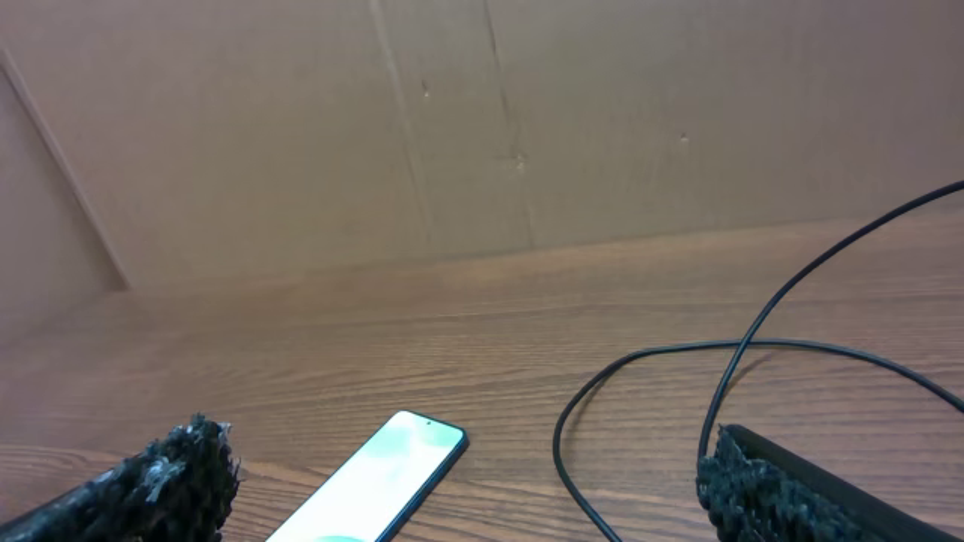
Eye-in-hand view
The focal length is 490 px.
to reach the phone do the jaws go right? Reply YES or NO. NO
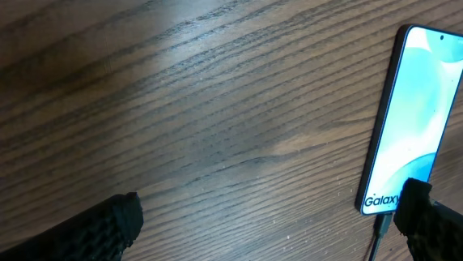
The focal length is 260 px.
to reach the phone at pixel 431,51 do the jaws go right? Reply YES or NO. YES
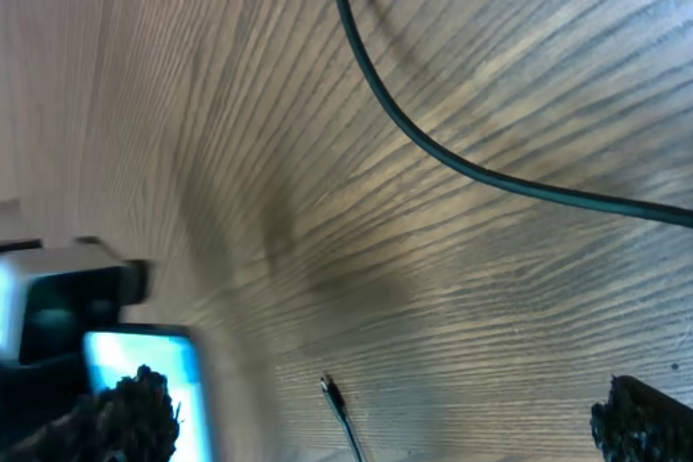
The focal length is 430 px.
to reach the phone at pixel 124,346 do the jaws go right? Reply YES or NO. NO
